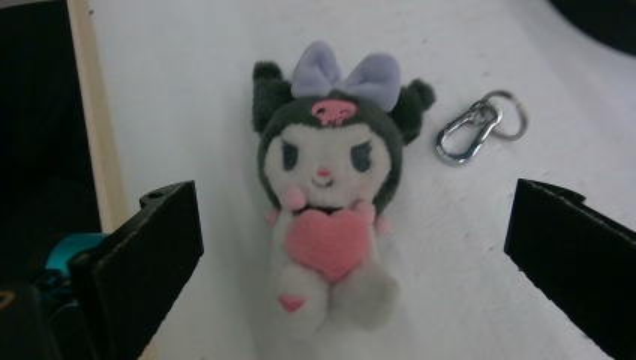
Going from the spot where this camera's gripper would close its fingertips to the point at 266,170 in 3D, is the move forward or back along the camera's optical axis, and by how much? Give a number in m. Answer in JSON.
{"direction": "forward", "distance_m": 0.018}

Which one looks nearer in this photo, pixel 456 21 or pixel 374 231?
pixel 374 231

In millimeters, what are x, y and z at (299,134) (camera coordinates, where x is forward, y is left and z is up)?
(127, 7, 18)

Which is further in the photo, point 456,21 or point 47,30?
point 47,30

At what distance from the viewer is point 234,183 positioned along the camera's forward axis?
0.569ft

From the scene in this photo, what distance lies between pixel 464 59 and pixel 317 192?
15.2 cm

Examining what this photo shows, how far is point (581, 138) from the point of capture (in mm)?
193

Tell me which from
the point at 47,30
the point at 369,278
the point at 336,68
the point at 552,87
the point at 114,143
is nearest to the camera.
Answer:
the point at 369,278

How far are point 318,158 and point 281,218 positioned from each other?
2.6 cm

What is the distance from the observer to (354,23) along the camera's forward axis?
21.4 cm

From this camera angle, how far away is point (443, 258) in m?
0.16

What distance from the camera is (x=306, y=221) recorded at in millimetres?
111

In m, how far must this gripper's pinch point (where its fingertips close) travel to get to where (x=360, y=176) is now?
0.01

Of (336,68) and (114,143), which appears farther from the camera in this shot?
(114,143)

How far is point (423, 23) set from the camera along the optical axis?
217mm

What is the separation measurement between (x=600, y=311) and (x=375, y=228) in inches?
2.94

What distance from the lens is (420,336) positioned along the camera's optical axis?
0.15m

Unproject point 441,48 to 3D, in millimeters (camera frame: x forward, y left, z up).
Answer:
(211, -80, 85)

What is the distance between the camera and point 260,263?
0.525ft

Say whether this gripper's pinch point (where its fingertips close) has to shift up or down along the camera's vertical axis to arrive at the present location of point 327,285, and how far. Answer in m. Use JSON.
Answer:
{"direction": "down", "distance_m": 0.028}

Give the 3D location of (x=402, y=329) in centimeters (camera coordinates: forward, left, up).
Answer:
(15.2, -4.0, -7.0)

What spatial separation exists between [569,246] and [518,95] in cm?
15.8

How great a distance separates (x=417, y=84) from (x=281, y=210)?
0.10m

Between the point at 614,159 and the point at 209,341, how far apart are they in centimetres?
24.1

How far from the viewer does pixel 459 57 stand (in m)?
0.21

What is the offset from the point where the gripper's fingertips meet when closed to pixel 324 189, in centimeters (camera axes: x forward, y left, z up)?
(1.0, 0.6, 0.3)

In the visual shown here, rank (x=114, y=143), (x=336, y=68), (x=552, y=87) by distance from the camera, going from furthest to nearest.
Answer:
(x=552, y=87) → (x=114, y=143) → (x=336, y=68)
